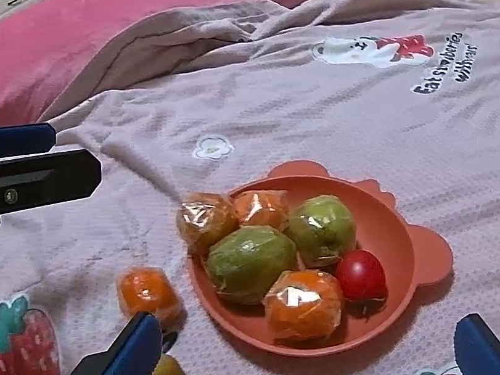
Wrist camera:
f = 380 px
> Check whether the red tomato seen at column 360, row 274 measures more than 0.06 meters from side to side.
no
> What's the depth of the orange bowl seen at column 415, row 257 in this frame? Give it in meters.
0.216
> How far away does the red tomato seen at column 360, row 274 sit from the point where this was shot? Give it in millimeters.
210
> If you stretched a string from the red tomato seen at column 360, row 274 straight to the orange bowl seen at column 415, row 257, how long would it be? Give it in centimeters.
3.5
